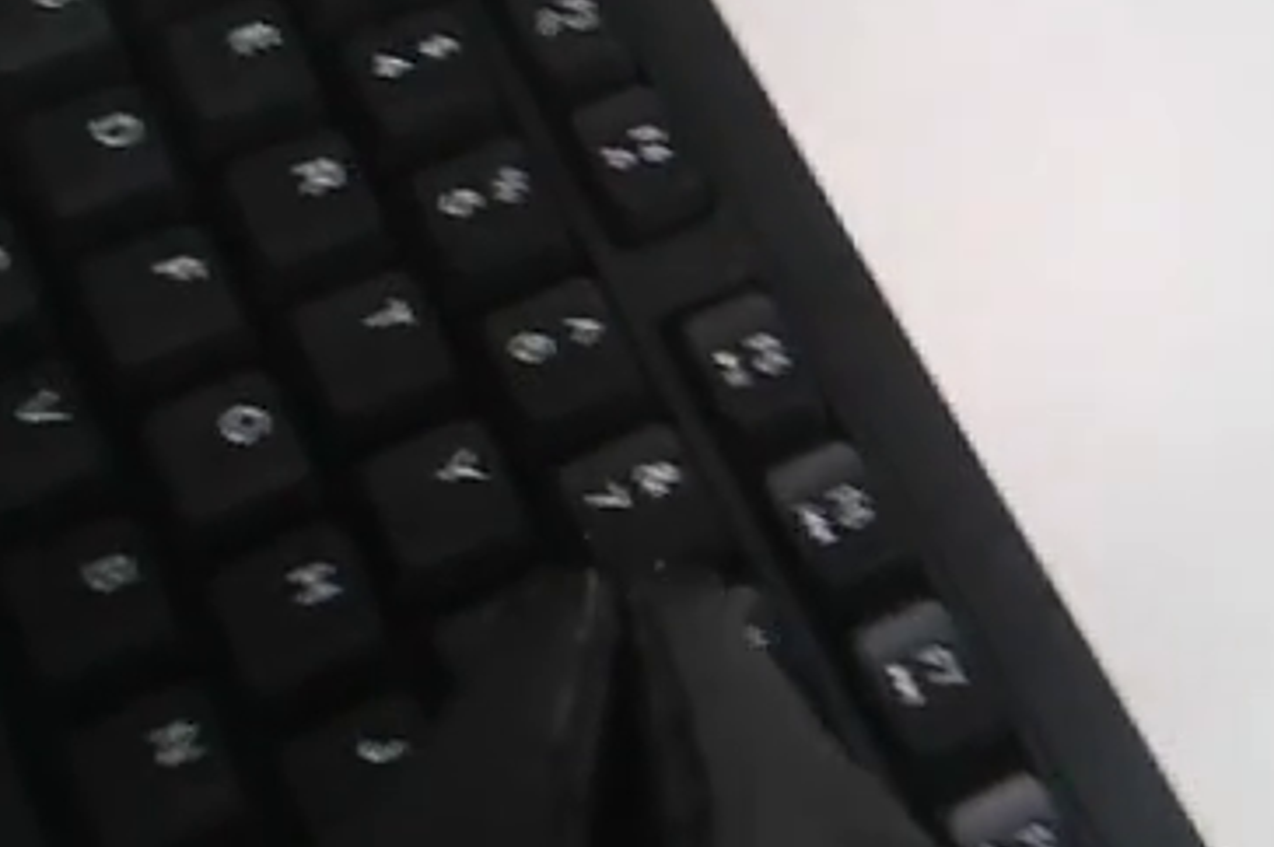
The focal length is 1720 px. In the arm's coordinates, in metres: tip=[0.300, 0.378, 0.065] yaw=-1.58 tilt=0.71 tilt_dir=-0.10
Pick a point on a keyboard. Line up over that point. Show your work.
Keyboard: pixel (145, 187)
Spot straight below the gripper: (547, 833)
Gap right in the image ≈ -0.049 m
Gap up in the image ≈ 0.071 m
Image right, in the arm's axes = (cos(yaw), sin(yaw)) = (cos(-1.58), sin(-1.58)) = (-0.009, -1.000)
Image up, in the arm's axes = (-sin(yaw), cos(yaw)) = (1.000, -0.009)
Move = gap right · image right + gap up · image up = -0.049 · (-0.009, -1.000) + 0.071 · (1.000, -0.009) = (0.071, 0.048) m
Target = tip + move = (0.300, 0.378) + (0.071, 0.048) = (0.371, 0.426) m
Distance to move = √(0.071² + 0.048²) = 0.086 m
Lined up already (within 0.02 m)? 0.086 ≥ 0.02, so no
